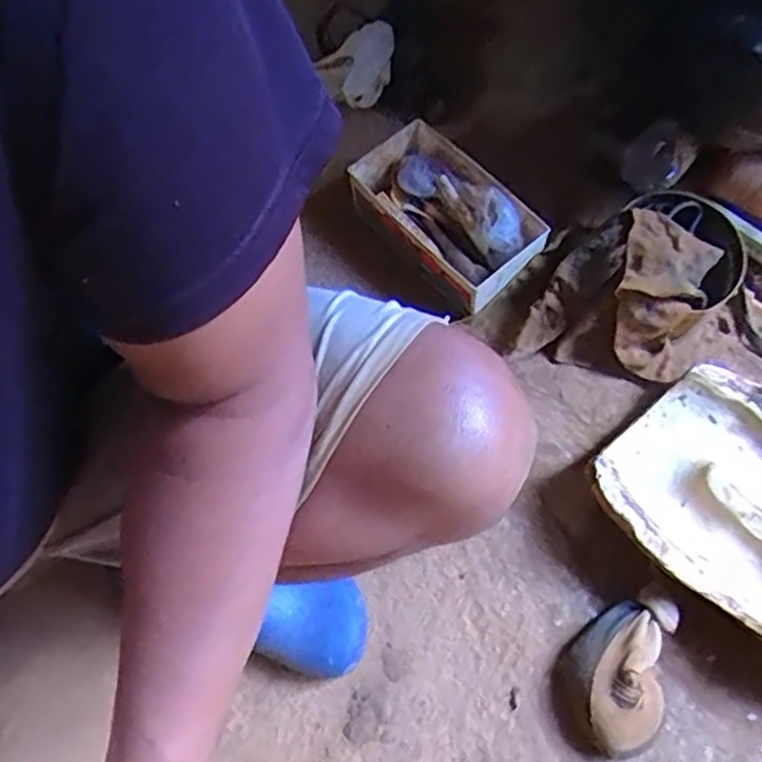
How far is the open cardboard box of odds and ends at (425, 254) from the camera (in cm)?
85.5
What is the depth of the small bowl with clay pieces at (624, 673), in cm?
65.8
